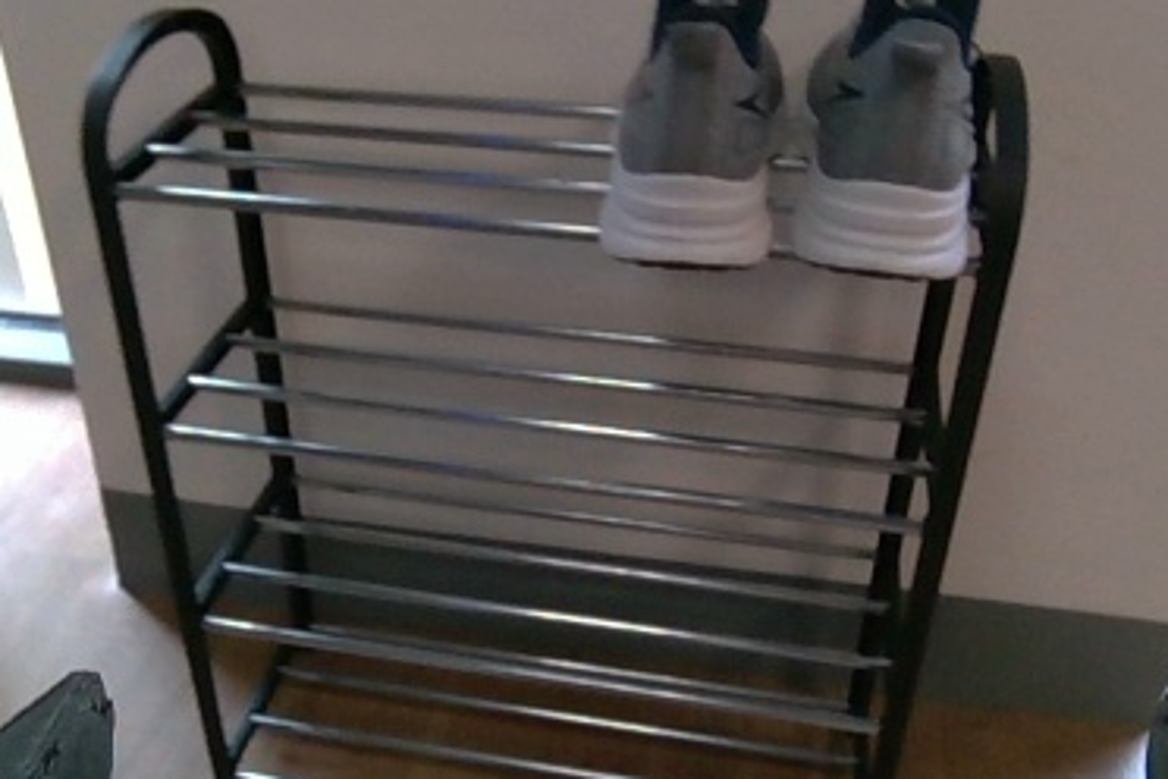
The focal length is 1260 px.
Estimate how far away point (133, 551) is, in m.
1.15
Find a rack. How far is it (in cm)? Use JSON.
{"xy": [566, 579], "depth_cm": 107.6}
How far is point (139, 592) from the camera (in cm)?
119.3
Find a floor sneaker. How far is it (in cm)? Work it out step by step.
Position in the image: (698, 120)
Endpoints: (623, 112), (776, 125)
Size in pixels = √((776 - 623)² + (125 - 112)²) = 154 px
Physical size ≈ 7.4 cm
Distance from the camera = focal length · physical size / size in pixels = 1260 · 7.4 / 154 = 60.5 cm
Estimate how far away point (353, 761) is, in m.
0.97
